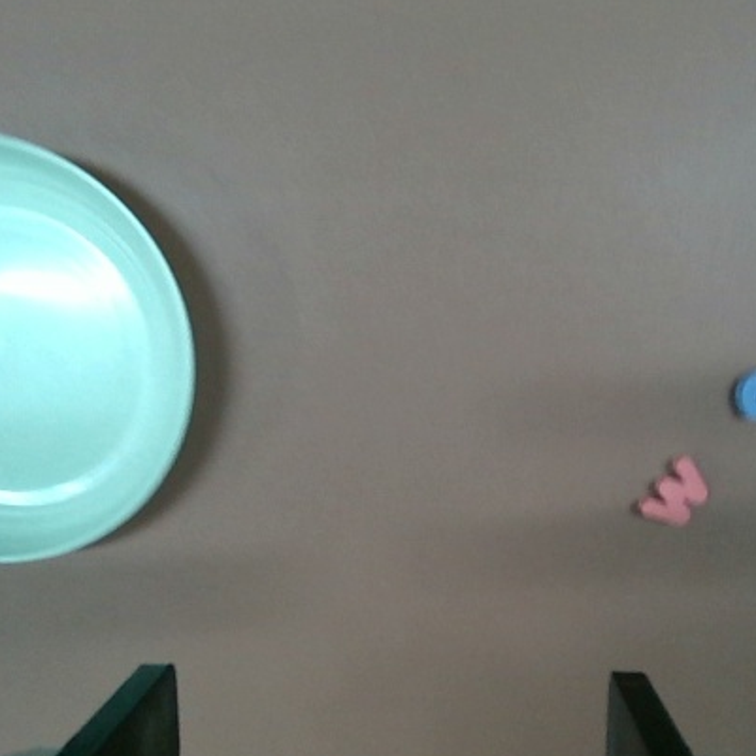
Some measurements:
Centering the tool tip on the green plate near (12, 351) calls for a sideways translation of 7.9 inches left.
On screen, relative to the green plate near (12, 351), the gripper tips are lower.
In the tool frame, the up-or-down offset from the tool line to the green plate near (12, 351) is 3.3 inches up.
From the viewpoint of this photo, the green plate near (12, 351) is 14.0 inches away.
